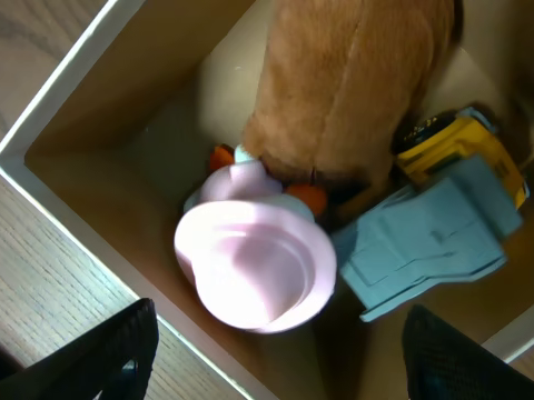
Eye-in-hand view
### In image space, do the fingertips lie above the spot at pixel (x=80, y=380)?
Yes.

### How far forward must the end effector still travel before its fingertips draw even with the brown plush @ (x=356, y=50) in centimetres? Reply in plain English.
I'd say 7 cm.

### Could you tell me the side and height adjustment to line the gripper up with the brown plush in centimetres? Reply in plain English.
The move is 3 cm right and 7 cm up.

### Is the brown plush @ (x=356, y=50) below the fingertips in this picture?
No.

